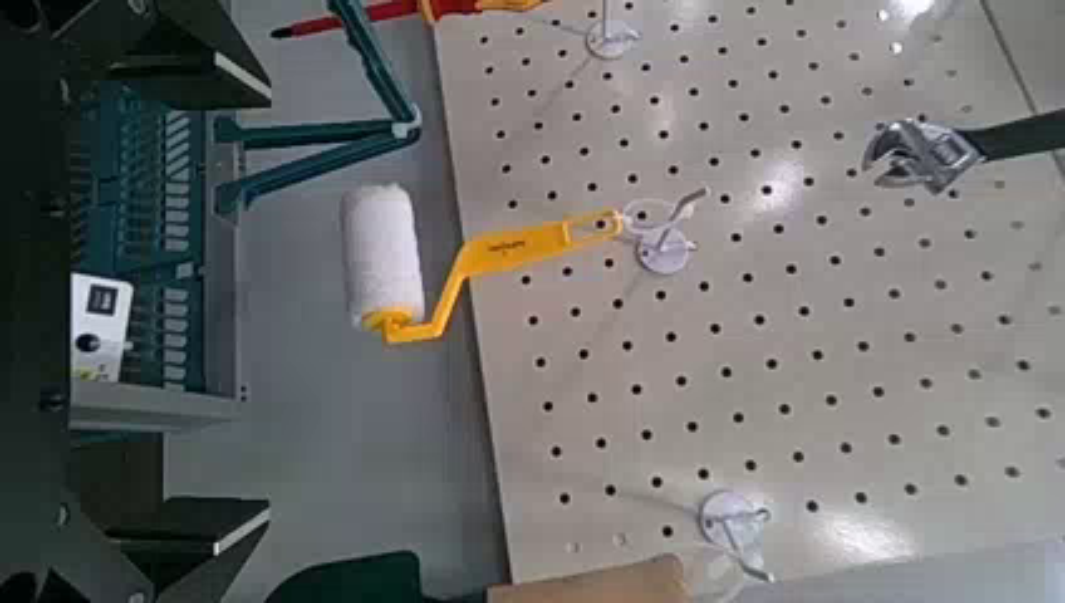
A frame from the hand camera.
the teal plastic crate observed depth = 323 mm
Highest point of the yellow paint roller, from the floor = 121 mm
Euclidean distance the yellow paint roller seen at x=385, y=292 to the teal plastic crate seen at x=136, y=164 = 182 mm
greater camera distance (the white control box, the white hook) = the white hook
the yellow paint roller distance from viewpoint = 287 mm
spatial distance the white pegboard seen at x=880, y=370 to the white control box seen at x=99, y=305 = 439 mm
